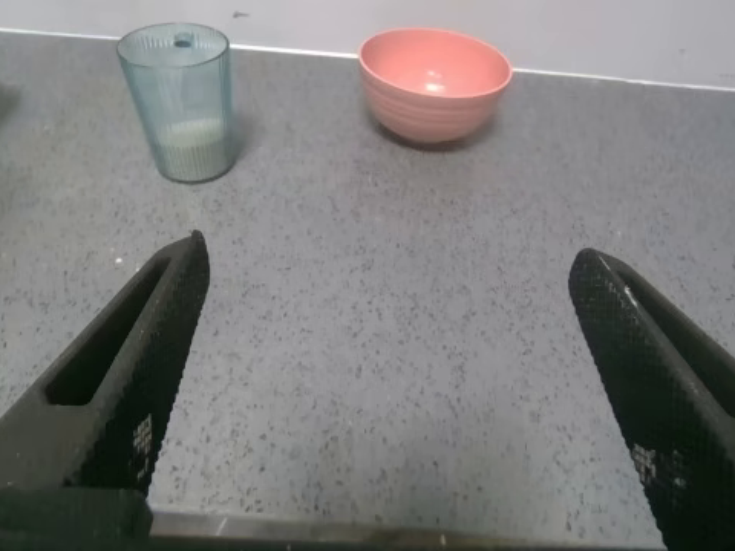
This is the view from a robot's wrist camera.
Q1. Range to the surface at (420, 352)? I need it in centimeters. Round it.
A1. Close to 33 centimeters.

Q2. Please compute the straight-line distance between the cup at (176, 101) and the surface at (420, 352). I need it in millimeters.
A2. 259 millimeters

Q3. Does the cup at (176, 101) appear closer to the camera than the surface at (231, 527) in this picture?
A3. No

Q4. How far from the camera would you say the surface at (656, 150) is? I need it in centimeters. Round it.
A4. 53 centimeters.

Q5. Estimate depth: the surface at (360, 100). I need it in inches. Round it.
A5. Somewhere near 22 inches.

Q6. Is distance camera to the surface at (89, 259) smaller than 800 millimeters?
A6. Yes

